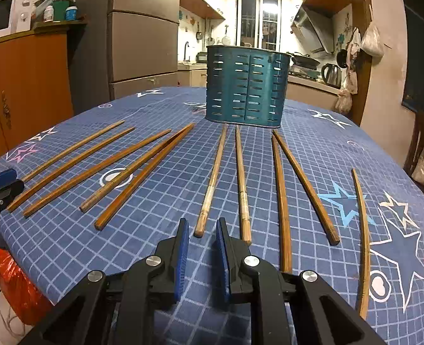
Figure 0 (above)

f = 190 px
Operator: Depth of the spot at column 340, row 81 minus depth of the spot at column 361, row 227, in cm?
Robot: about 110.2 cm
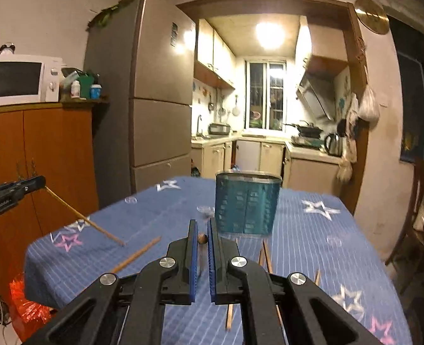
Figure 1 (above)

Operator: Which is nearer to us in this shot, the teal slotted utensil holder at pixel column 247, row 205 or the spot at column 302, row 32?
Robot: the teal slotted utensil holder at pixel column 247, row 205
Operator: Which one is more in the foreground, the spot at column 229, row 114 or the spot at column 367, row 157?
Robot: the spot at column 367, row 157
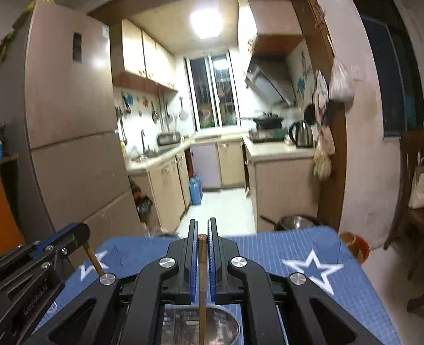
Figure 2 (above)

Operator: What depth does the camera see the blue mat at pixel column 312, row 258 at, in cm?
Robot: about 40.3 cm
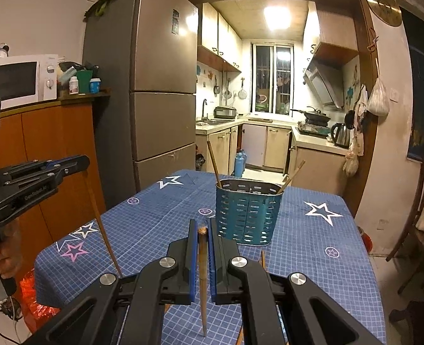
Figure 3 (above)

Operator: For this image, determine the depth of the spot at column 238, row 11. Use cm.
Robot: about 184.7 cm
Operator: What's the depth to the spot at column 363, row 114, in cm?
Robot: about 102.1 cm
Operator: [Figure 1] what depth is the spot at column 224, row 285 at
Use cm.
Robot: about 6.6 cm
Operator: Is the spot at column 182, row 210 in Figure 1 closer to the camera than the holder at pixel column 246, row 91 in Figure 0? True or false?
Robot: false
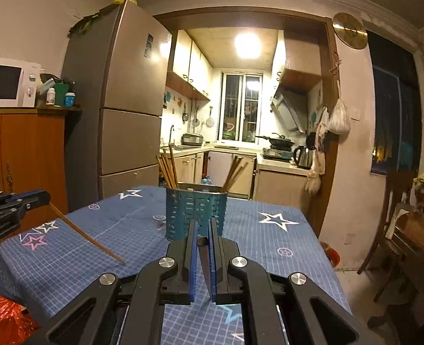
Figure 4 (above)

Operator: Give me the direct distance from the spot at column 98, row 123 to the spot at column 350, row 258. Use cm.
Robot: about 213.0 cm
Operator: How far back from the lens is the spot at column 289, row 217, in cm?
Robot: about 67.8 cm
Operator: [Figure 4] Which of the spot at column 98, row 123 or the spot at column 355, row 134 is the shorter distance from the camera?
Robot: the spot at column 98, row 123
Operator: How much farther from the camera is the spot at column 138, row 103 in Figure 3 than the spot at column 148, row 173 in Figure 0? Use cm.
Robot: 65.5 cm
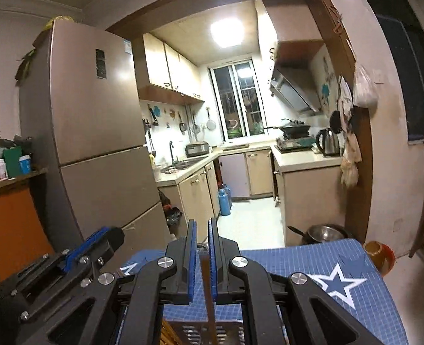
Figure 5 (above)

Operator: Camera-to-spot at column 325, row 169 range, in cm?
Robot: about 118.7 cm
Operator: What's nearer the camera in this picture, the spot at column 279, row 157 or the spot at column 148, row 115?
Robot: the spot at column 279, row 157
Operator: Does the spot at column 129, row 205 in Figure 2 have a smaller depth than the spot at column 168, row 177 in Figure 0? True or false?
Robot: false
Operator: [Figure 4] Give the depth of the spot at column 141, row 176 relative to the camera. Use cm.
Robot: about 122.0 cm
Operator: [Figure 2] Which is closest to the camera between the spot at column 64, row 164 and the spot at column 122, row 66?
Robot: the spot at column 64, row 164
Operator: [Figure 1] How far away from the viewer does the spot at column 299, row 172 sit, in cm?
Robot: about 153.4 cm
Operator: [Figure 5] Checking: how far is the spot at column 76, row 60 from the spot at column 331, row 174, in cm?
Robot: about 163.2 cm
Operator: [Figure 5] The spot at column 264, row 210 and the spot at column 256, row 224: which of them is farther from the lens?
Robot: the spot at column 264, row 210
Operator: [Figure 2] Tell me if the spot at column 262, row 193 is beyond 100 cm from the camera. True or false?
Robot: true
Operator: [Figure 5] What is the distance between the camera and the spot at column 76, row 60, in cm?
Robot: about 59.4 cm
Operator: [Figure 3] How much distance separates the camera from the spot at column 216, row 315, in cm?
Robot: about 26.2 cm
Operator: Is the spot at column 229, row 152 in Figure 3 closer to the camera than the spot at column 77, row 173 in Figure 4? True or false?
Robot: false
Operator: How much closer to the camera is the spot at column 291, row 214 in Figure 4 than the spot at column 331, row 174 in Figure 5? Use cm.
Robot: 46.5 cm
